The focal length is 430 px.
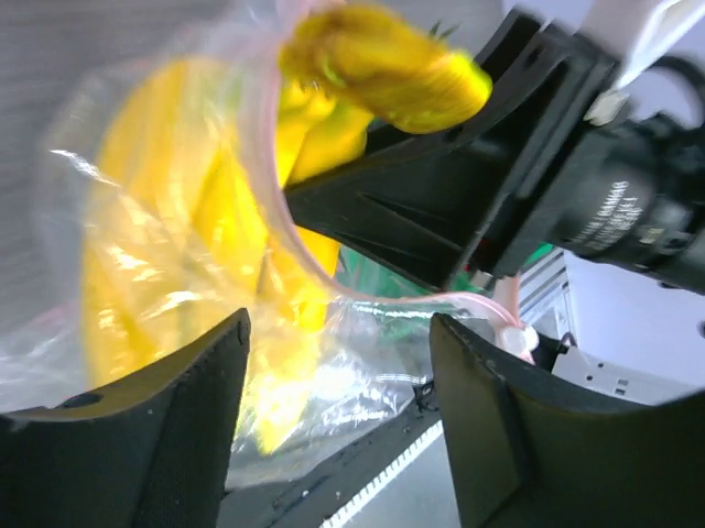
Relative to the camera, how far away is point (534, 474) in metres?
0.068

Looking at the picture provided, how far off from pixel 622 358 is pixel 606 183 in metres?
0.747

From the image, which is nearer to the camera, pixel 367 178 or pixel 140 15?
pixel 367 178

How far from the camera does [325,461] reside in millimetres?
473

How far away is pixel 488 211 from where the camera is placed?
158 millimetres

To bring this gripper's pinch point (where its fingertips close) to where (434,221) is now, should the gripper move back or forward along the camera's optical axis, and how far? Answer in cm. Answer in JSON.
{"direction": "forward", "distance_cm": 2.5}

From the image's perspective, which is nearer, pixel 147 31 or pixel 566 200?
pixel 566 200

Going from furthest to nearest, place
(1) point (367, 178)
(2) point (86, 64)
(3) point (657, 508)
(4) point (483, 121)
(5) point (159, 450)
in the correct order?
(2) point (86, 64), (1) point (367, 178), (4) point (483, 121), (5) point (159, 450), (3) point (657, 508)

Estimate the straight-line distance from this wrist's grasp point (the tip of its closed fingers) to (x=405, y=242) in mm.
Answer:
50

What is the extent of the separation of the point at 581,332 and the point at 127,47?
827mm

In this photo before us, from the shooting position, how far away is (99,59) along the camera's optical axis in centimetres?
32.4

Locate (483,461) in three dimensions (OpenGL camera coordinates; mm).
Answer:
(28, -43, -94)

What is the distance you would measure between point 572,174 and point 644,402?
36.8 centimetres

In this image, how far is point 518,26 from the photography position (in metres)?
0.170

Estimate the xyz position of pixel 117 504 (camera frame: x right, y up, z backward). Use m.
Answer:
(-0.035, -0.036, -0.064)

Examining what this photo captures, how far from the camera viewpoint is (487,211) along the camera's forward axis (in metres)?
0.158

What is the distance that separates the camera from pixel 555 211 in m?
0.157

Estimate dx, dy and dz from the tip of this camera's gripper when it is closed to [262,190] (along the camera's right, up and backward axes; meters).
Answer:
(-0.031, 0.047, -0.013)

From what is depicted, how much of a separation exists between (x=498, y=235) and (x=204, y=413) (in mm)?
129

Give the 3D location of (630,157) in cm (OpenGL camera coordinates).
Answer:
(10.3, 4.0, -15.9)

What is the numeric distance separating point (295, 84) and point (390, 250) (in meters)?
0.081

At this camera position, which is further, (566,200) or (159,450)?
(566,200)

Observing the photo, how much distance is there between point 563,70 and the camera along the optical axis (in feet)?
0.419

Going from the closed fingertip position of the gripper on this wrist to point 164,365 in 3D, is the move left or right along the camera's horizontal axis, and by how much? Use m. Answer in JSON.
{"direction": "left", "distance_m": 0.038}

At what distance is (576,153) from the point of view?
0.142m

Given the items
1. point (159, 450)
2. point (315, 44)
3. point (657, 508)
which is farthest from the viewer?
point (315, 44)

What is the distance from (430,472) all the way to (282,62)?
0.585m
